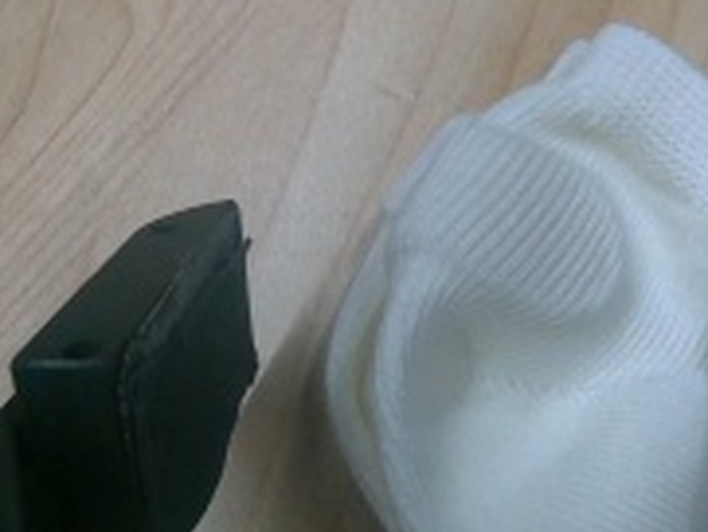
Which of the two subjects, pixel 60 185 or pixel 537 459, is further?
pixel 60 185

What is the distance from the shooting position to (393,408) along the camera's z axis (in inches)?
3.64

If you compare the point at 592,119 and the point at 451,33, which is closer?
the point at 592,119

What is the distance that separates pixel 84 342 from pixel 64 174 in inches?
2.55

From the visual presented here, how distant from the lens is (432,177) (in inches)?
3.91

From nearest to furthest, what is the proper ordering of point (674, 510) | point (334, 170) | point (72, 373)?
point (72, 373), point (674, 510), point (334, 170)

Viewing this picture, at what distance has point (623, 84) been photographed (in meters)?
0.104

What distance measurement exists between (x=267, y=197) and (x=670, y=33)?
64mm

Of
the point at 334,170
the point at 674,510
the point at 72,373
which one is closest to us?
the point at 72,373

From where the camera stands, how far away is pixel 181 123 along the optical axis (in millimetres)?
127

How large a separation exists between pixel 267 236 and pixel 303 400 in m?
0.024

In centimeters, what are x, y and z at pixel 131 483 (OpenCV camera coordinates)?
(-1.6, 1.6, 6.6)

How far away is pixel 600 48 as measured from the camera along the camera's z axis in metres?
0.107

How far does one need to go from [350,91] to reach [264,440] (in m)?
0.052

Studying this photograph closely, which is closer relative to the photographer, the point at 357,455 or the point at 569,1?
the point at 357,455

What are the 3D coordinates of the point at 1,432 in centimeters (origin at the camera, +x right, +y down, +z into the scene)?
(-2.5, 1.2, 6.4)

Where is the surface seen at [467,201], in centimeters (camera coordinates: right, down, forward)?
(1.3, -0.7, 9.7)

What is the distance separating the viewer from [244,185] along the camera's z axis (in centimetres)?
12.2

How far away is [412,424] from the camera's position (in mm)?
93

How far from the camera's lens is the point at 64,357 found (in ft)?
0.216

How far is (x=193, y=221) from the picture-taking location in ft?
0.301

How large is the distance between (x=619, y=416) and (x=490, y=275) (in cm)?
2.1

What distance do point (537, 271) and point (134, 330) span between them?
0.045 m
